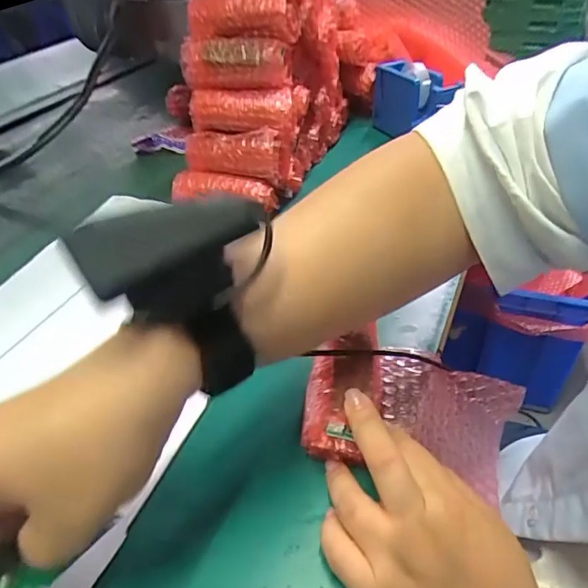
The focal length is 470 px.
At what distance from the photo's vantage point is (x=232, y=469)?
0.918ft

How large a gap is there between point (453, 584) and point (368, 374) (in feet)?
0.40

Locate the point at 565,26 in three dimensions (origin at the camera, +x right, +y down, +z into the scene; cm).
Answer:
(47.9, -46.8, 82.9)

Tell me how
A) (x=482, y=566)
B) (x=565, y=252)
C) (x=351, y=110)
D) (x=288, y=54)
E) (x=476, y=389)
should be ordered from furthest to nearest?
(x=351, y=110) > (x=288, y=54) > (x=476, y=389) > (x=565, y=252) > (x=482, y=566)

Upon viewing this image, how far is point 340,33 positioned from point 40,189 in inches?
17.64

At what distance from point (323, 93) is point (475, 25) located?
0.785 ft

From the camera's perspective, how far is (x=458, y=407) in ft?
1.09

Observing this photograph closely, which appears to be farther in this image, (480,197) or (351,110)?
(351,110)

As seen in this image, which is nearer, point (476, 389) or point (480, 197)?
point (480, 197)

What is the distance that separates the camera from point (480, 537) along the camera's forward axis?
21.6 centimetres

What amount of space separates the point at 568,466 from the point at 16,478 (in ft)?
0.84

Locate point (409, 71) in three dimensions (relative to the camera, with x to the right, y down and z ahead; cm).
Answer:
(14.6, -27.6, 59.8)

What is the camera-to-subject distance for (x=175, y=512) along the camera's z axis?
0.26 m

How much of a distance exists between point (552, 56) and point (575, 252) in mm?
115

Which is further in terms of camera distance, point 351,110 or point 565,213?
point 351,110

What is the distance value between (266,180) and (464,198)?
0.913 ft

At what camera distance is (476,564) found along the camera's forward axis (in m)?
0.21

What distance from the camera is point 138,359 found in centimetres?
18.7

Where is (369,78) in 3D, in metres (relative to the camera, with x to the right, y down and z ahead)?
(0.107, -0.297, 0.670)

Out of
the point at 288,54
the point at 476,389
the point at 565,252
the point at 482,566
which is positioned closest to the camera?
the point at 482,566

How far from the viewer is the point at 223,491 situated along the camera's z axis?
0.891 ft

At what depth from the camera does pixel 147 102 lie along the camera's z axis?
945mm

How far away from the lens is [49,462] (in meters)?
0.17
